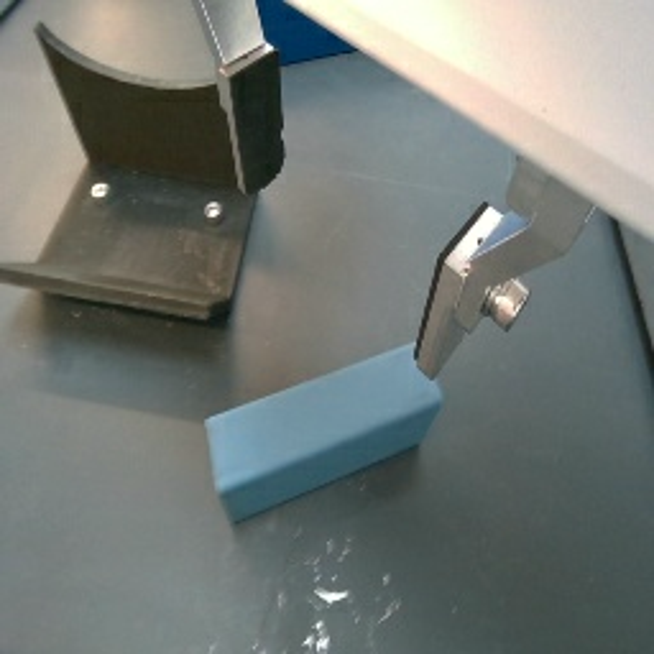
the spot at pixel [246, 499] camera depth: 17 centimetres.
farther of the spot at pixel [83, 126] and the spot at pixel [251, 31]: The spot at pixel [83, 126].
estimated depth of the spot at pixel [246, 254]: 25 centimetres.
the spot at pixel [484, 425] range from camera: 21 centimetres.
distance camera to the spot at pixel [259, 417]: 17 centimetres.
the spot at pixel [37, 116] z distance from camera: 30 centimetres.
